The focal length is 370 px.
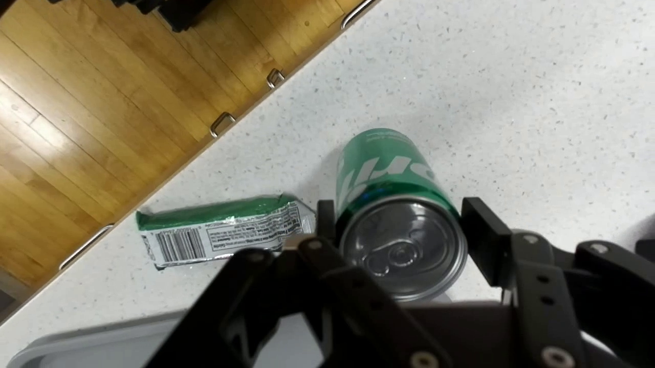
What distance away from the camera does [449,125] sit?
0.885 feet

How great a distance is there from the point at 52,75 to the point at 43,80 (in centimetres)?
3.5

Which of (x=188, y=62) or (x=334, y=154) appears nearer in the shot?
(x=334, y=154)

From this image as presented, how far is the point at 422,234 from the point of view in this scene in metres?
0.155

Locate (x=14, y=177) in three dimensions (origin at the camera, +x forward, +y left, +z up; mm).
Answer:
(1191, 1008, 8)

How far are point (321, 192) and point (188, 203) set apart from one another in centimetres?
10.3

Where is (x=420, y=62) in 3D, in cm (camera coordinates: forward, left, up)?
(25.1, -6.0, 7.9)

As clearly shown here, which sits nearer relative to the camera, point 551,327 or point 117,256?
point 551,327

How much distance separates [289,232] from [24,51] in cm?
119.0

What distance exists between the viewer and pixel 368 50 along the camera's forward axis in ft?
0.811

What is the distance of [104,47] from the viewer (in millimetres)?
1045

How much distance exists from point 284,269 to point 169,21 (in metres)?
1.013

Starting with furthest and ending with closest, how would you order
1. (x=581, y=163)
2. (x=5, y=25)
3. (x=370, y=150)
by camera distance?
(x=5, y=25) → (x=581, y=163) → (x=370, y=150)

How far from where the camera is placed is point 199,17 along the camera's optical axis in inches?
40.07

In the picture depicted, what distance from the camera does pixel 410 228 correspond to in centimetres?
15.5

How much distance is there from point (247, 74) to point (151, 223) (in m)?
0.886

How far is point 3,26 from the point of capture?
1.017m

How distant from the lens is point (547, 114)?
0.882 ft

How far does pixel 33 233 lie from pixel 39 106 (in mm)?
456

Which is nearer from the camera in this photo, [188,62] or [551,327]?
[551,327]

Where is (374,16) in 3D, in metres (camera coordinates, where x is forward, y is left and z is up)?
(0.239, -0.028, 0.104)

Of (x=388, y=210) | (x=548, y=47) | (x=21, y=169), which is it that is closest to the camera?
(x=388, y=210)

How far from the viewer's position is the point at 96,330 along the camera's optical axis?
337 millimetres
